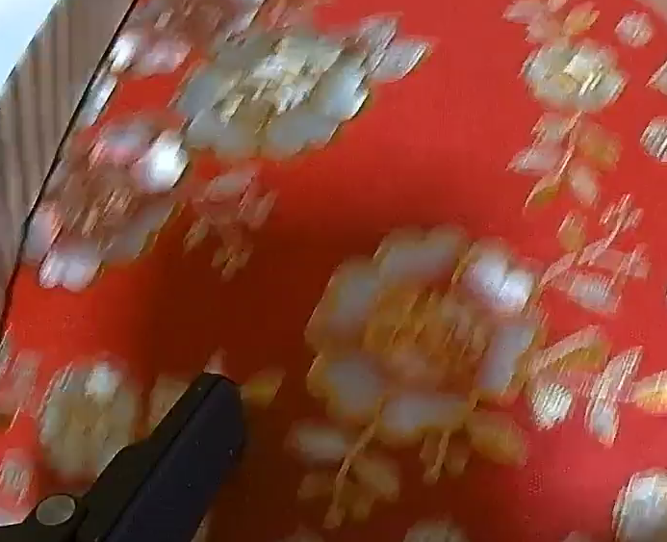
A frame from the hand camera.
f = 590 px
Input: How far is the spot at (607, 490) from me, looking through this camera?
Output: About 3.8 in
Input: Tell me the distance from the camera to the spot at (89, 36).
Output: About 7.1 in
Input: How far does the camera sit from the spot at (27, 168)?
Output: About 6.2 in
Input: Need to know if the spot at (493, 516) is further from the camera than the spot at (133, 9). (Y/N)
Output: N
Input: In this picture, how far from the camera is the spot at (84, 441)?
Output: About 4.9 in
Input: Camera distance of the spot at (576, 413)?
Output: About 4.1 in
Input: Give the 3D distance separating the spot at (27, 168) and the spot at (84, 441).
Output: About 3.1 in
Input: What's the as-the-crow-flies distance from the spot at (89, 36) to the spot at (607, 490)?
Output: About 7.8 in
